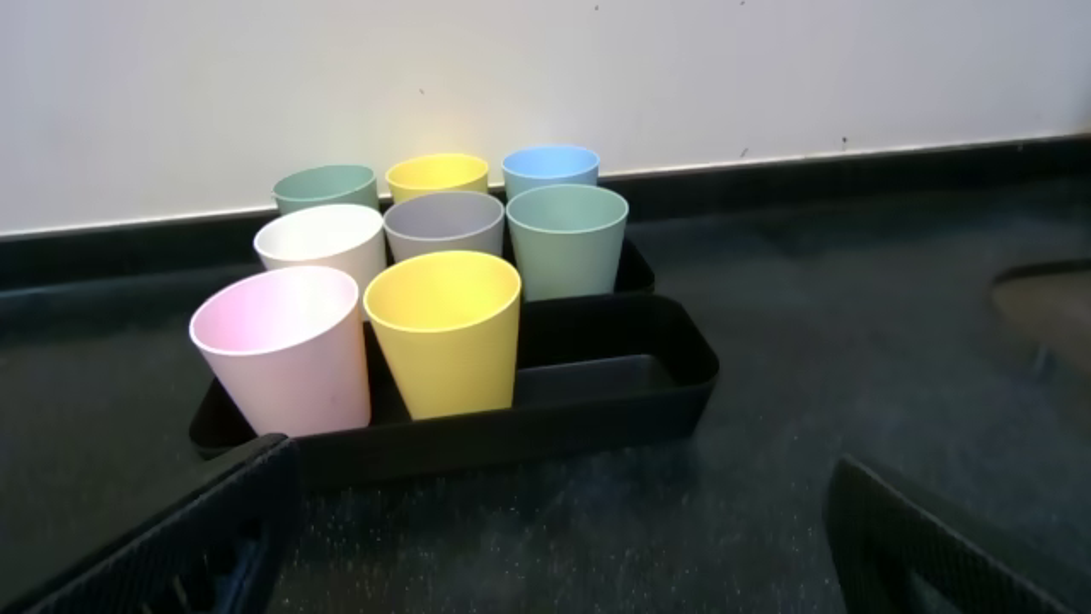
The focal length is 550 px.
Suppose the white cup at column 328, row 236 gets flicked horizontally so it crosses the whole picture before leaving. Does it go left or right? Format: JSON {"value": "right"}
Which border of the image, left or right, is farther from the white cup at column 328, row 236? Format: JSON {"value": "right"}
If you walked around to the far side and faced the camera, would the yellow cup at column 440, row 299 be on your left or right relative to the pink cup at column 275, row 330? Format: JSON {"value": "left"}
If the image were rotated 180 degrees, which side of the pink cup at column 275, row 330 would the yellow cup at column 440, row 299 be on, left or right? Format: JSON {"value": "left"}
